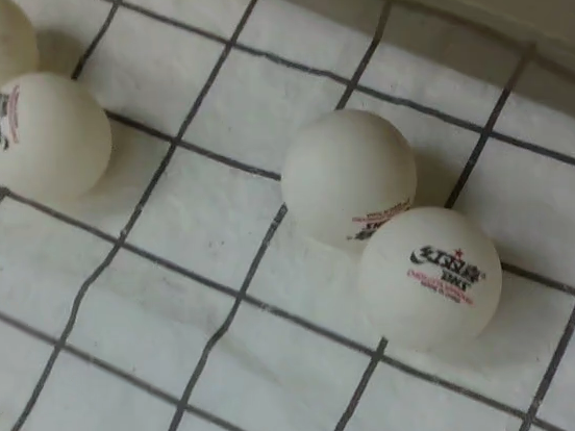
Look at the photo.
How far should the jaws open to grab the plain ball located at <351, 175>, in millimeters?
39
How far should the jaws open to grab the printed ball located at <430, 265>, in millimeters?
38
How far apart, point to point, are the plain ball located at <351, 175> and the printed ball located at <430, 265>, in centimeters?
3.8
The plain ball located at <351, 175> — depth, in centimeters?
26.5
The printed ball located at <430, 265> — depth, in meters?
0.247
